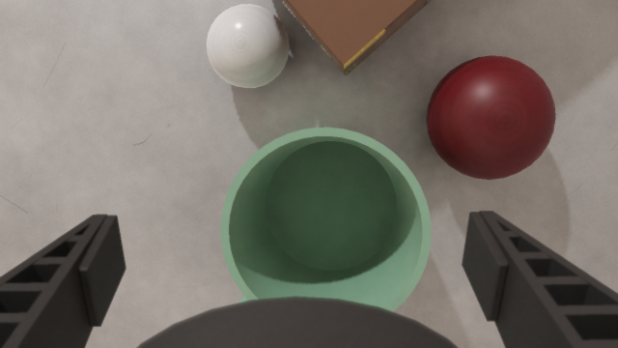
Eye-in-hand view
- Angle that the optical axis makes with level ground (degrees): 82 deg
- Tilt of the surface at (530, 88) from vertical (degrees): 52 deg
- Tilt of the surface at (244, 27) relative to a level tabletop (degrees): 21 deg
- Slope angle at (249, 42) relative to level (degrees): 12 deg
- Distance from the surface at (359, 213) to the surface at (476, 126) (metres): 0.083 m
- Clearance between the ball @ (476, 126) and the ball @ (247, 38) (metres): 0.071 m
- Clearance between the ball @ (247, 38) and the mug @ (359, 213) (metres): 0.031 m
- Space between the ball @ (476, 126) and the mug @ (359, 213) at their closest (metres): 0.019 m
